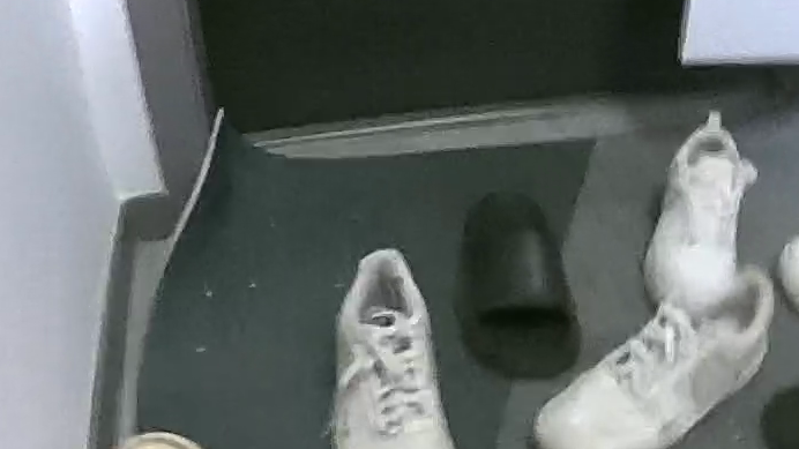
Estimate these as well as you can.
Tearing strips off a print of this image starting at its top, which of the chunky white sneaker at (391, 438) or the black slide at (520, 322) is torn away first?
(A) the black slide
(B) the chunky white sneaker
-> A
Sweeping upward from the bottom border of the picture, would the black slide be reached after the chunky white sneaker?
(A) yes
(B) no
-> A
A vertical line starts at the photo's centre and slides sideways. To cross the black slide before reaching a side edge, which way should it slide, right or left?
(A) right
(B) left
-> A
The arm sets a ruler down so it separates the black slide from the chunky white sneaker. Which side of the ruler is the chunky white sneaker on in the image, left or right?
(A) left
(B) right
-> A
